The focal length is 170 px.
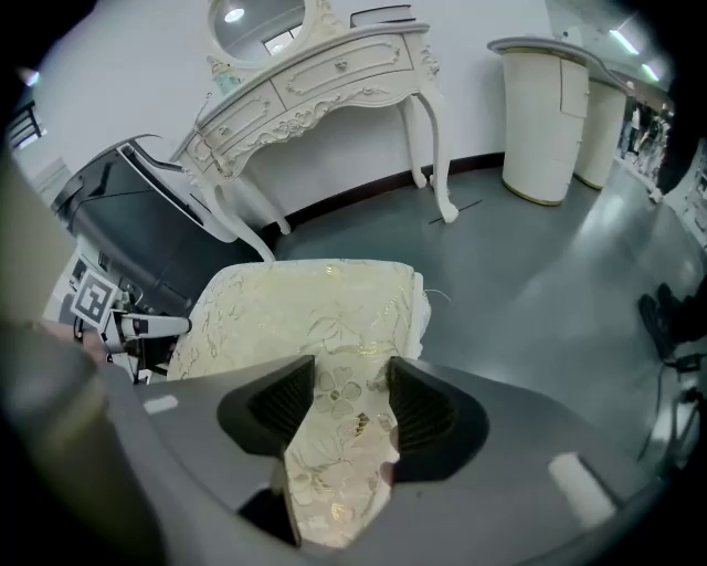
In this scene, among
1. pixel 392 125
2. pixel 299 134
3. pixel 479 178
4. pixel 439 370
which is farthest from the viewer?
pixel 479 178

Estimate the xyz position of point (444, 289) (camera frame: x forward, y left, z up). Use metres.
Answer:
(0.543, -0.324, -0.033)

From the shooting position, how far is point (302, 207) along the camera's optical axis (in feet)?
3.56

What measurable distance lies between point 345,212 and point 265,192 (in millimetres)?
534

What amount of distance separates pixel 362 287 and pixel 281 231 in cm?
120.3

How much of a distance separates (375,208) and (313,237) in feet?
1.37

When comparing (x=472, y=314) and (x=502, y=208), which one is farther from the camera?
(x=502, y=208)

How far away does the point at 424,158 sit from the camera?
2.762 feet

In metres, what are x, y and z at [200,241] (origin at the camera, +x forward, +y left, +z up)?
(0.616, 0.713, 0.179)

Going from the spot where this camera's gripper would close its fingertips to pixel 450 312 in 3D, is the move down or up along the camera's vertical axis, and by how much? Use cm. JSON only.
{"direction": "down", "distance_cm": 5.3}

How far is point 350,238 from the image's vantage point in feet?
2.88

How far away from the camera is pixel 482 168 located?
0.85m

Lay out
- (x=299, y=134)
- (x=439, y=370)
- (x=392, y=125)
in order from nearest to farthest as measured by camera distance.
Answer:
(x=439, y=370) < (x=299, y=134) < (x=392, y=125)

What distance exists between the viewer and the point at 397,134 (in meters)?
0.74

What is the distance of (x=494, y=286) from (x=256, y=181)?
1.30 m

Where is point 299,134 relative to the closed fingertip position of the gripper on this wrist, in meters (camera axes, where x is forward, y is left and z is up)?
(0.320, 0.162, 0.523)

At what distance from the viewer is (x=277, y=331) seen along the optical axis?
0.12 metres

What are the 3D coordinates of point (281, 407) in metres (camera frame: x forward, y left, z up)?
(0.060, 0.032, -0.057)

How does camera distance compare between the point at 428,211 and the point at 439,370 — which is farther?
the point at 428,211

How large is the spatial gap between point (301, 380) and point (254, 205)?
1224mm

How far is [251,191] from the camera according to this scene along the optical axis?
85.7 centimetres

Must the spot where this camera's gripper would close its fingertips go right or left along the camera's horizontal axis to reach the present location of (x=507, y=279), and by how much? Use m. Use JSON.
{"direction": "right", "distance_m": 0.557}

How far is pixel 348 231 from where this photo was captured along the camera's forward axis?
3.007ft

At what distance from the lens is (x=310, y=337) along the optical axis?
11.0 cm

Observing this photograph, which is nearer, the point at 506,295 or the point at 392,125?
the point at 506,295

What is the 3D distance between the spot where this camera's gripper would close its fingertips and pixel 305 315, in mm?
39

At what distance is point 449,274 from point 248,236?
906 millimetres
